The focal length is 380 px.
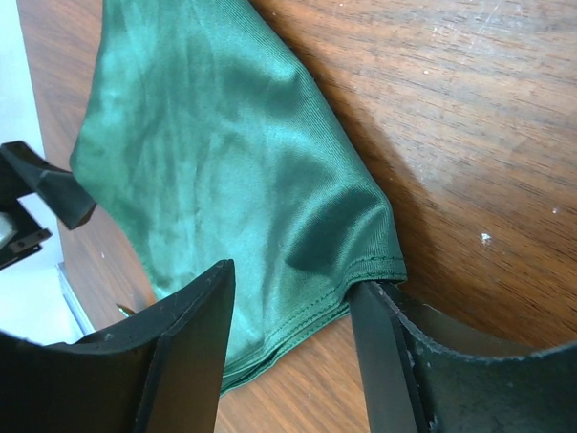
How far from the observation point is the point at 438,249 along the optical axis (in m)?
0.123

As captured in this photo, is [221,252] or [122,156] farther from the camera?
[122,156]

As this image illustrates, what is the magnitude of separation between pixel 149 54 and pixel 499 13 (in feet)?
0.623

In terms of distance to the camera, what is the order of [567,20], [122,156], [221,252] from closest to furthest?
1. [567,20]
2. [221,252]
3. [122,156]

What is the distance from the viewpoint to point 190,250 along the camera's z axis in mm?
259

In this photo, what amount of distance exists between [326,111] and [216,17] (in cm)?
7.2

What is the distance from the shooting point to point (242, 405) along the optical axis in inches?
10.55

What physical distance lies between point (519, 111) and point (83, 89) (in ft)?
1.202

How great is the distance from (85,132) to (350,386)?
28.5cm

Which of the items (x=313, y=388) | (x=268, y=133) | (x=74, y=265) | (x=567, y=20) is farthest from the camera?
(x=74, y=265)

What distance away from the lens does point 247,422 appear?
26.8cm

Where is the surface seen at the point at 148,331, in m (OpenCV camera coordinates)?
(-0.029, 0.024, 0.077)

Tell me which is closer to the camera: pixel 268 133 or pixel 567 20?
pixel 567 20

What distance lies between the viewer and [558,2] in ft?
0.278

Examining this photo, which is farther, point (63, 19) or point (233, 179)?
point (63, 19)

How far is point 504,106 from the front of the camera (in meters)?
0.098

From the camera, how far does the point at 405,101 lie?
119 mm

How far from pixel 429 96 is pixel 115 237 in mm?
366

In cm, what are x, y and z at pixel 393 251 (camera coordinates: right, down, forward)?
(3.5, 1.2, 12.7)

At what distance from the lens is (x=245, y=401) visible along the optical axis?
0.262m

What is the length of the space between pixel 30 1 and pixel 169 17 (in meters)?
0.326

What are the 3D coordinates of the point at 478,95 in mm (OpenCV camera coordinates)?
(52, -33, 102)

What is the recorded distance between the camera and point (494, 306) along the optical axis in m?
0.114
